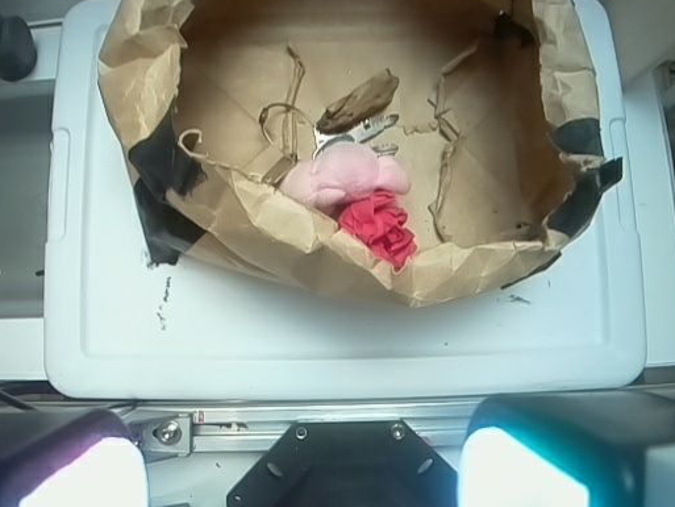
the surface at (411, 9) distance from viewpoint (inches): 12.4
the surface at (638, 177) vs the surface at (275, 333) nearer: surface at (275, 333)
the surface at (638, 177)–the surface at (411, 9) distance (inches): 7.9
